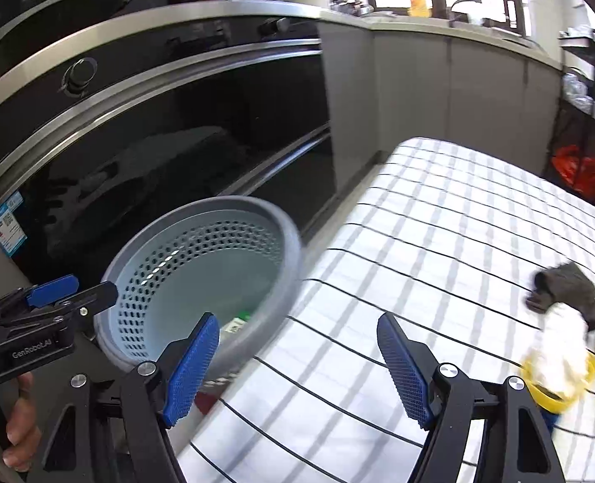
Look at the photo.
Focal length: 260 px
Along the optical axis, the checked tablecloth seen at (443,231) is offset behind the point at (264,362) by 0.085 metres.
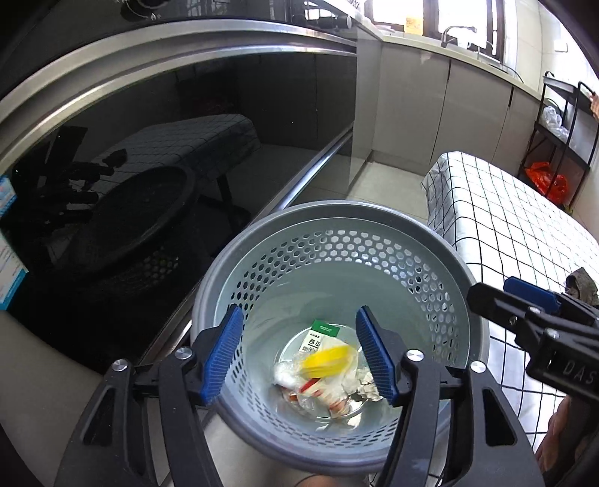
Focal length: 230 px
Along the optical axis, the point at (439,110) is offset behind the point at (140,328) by 0.641 metres.
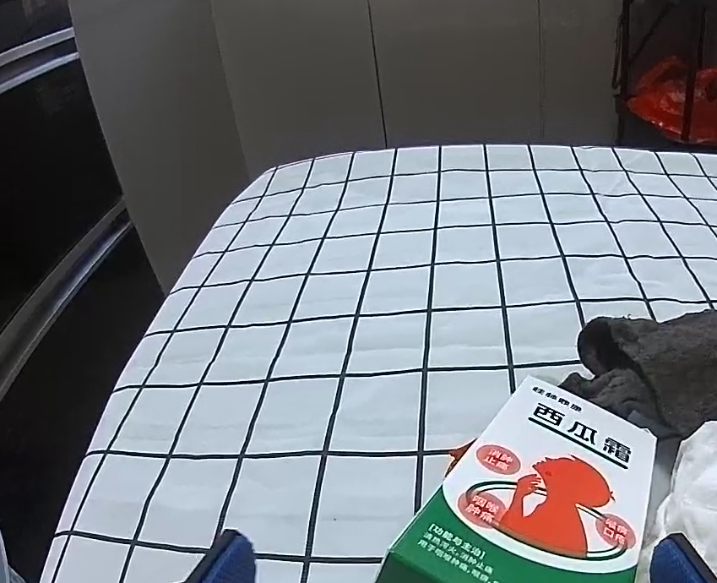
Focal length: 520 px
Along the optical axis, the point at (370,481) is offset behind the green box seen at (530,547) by 0.096 metres.
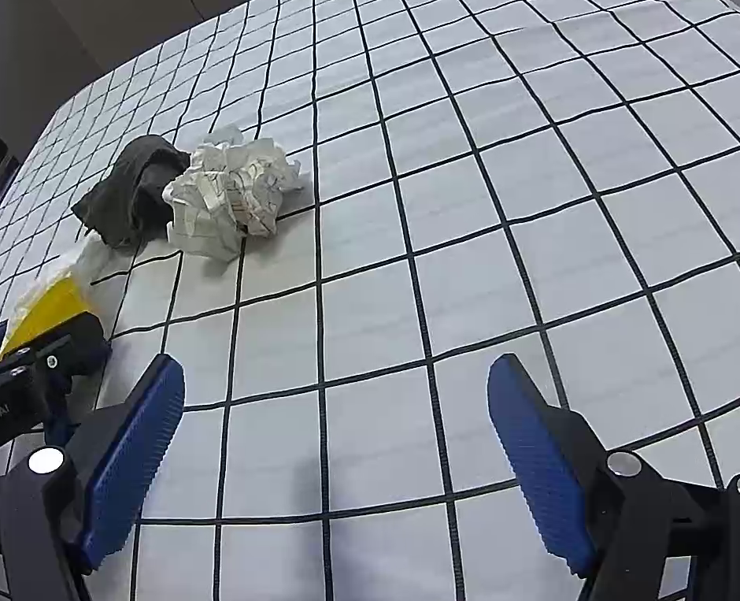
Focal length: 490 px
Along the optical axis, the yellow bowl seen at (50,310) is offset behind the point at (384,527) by 0.050 metres.
